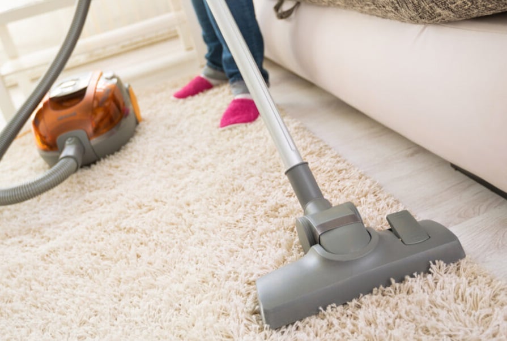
Estimate how far from the lens the pink slipper near <239, 112> is. Round it.
Roughly 181 cm.
Estimate how far from the lens the surface at <93, 221> is. Round it.
Roughly 148 cm.
Estimate how far from the lens the surface at <404, 165> is. Round it.
Roughly 145 cm.
Estimate how far from the lens the surface at <50, 128> is. Round it.
Roughly 172 cm.
Estimate how far from the lens the surface at <468, 116> is. Round it.
Roughly 122 cm.
